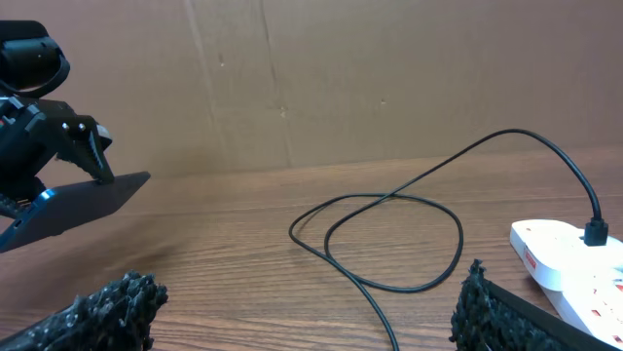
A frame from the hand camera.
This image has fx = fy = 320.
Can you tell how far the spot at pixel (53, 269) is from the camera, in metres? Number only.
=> 0.462
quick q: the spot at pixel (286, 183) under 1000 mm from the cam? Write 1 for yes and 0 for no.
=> 1
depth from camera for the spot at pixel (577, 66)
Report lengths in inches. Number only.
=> 19.8
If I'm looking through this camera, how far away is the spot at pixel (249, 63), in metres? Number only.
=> 0.592
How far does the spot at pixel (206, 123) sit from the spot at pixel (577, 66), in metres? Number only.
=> 0.666
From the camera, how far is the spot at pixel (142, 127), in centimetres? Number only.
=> 68.8
